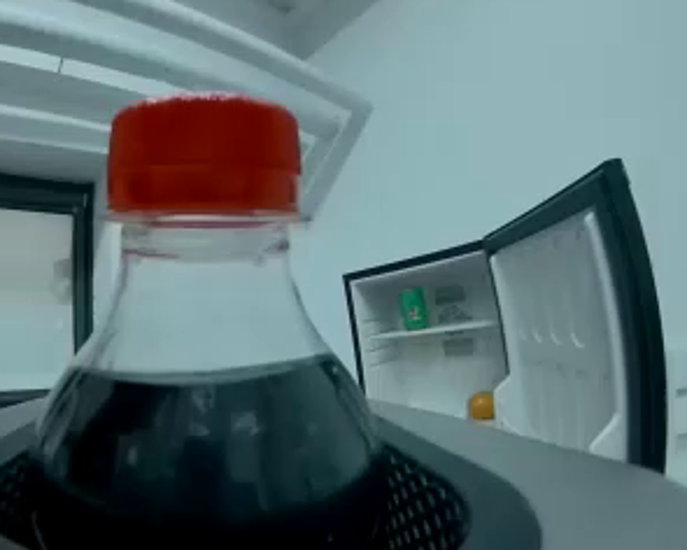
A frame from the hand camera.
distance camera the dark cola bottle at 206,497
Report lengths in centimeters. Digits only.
6.0
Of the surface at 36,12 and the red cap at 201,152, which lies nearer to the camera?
red cap at 201,152
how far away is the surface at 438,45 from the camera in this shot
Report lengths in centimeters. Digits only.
133.4
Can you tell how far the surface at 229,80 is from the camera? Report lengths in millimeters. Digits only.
1125
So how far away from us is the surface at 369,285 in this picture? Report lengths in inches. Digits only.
40.4
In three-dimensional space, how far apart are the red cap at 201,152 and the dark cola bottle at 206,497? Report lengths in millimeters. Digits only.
67
